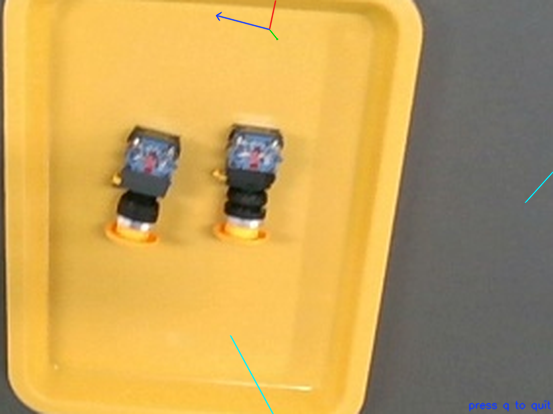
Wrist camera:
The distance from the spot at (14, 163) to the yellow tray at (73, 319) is 137 mm.
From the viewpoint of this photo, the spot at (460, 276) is 579 mm away.
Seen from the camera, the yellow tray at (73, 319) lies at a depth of 561 mm.
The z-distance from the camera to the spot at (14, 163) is 490 mm.
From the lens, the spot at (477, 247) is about 573 mm away.
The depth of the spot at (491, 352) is 602 mm.
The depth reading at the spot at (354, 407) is 578 mm.
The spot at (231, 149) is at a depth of 503 mm.
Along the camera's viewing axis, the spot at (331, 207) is 552 mm out.
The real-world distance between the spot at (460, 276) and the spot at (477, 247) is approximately 25 mm.
